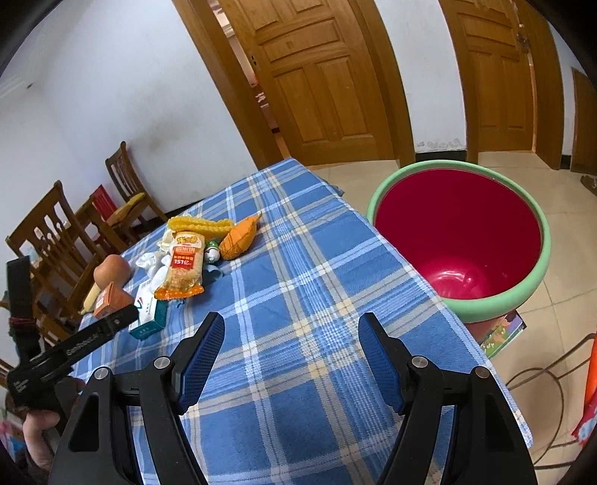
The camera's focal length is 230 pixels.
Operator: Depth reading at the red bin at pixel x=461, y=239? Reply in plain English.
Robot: Measured from the camera, the red bin at pixel x=461, y=239 is 35 cm away.
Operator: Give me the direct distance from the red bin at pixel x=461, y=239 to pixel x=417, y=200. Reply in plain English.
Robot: As the crow flies, the red bin at pixel x=461, y=239 to pixel x=417, y=200 is 13 cm.
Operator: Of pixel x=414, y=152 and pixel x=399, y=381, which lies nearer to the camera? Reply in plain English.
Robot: Pixel x=414, y=152 and pixel x=399, y=381 differ in depth, and the closer of them is pixel x=399, y=381.
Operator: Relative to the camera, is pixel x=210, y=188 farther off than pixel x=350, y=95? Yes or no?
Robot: yes
